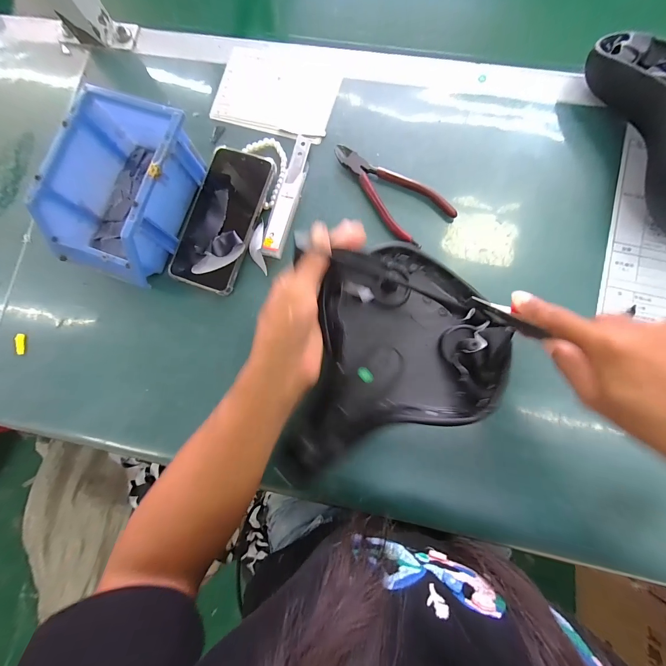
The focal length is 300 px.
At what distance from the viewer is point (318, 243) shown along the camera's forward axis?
9.21 inches

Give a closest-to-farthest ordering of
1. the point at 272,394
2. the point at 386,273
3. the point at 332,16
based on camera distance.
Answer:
the point at 272,394 → the point at 386,273 → the point at 332,16

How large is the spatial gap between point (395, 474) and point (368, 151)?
423 millimetres

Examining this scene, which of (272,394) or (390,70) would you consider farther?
(390,70)

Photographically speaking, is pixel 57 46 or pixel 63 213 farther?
pixel 57 46

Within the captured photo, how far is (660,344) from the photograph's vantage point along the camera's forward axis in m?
0.177

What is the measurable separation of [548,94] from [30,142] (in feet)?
2.244

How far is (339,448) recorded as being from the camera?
11.42 inches

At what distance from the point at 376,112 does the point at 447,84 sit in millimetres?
98

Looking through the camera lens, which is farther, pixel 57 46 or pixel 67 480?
pixel 67 480

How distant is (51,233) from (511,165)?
0.518 metres

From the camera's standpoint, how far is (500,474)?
373mm

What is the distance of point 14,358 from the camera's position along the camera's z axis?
0.367m

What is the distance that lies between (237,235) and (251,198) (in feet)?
0.156

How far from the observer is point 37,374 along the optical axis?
1.198ft

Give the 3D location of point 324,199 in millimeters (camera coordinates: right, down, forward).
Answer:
(-9, -157, 358)

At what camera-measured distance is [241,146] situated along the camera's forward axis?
374 mm

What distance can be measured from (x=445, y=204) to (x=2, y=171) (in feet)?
1.923

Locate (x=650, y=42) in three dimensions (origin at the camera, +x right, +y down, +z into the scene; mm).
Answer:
(330, -302, 317)

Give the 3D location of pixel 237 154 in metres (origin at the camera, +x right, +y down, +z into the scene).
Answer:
(-0.112, -0.210, 0.360)

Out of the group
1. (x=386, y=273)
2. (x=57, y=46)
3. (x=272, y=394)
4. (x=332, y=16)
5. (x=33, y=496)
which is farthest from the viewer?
(x=332, y=16)

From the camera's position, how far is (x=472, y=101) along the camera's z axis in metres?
0.379

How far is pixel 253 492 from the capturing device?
10.03 inches
